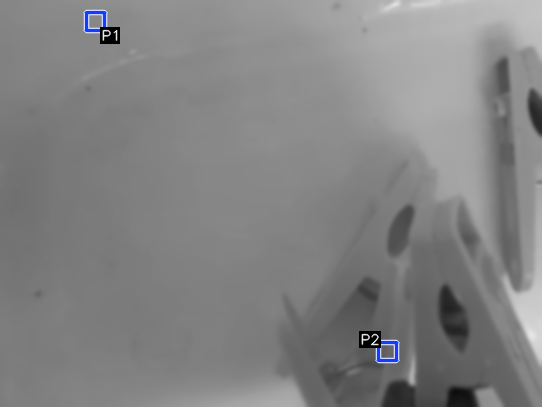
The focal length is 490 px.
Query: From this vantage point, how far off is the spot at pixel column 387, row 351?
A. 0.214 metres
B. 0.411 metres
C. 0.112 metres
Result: C.
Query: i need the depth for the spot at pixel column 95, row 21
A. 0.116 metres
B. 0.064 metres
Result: A.
